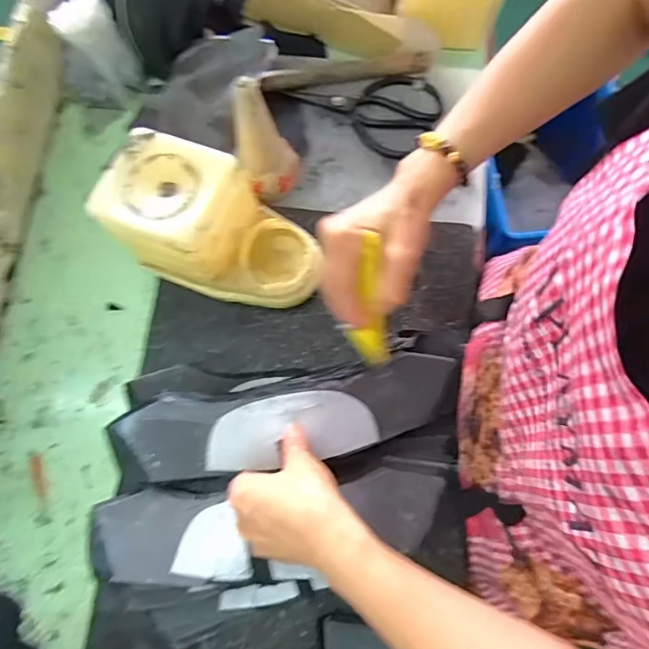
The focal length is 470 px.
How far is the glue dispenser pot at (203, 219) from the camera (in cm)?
44.5
